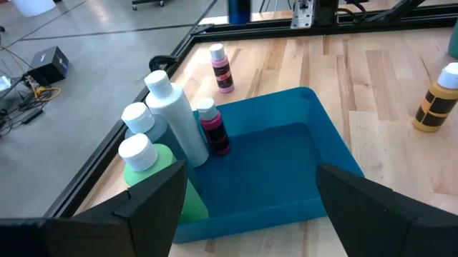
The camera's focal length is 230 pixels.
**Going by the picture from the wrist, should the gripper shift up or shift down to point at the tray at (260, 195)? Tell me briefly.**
Down, in the camera frame.

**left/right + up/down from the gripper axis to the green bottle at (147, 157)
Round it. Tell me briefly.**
Go 8 centimeters to the left and 4 centimeters down.

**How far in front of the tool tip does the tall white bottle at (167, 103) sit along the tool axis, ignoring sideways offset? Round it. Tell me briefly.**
Approx. 18 centimeters.

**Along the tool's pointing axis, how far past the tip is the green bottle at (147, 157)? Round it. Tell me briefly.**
Still 9 centimeters.

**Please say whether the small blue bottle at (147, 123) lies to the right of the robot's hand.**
No

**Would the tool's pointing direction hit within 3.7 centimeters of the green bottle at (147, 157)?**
No

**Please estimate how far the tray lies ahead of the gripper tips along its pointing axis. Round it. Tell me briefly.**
About 18 centimeters.

